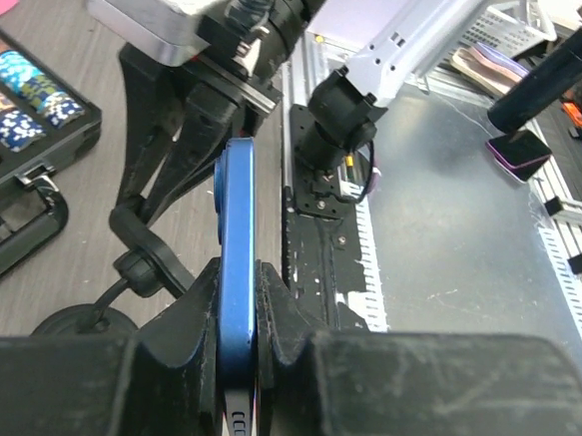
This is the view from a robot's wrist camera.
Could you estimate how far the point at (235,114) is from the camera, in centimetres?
Maybe 20.1 centimetres.
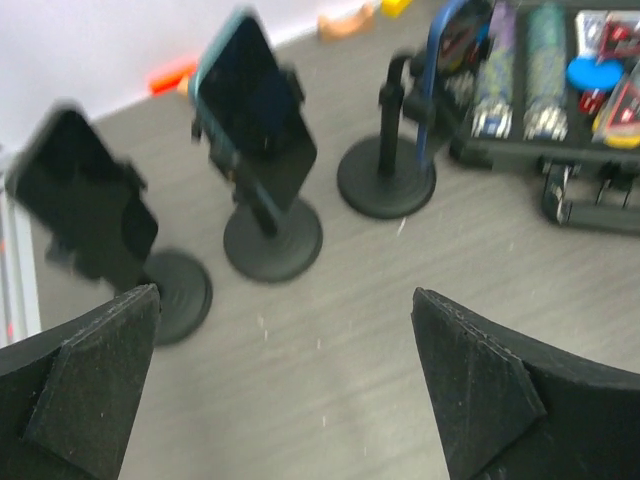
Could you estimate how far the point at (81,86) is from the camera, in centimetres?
Maybe 57.4 centimetres.
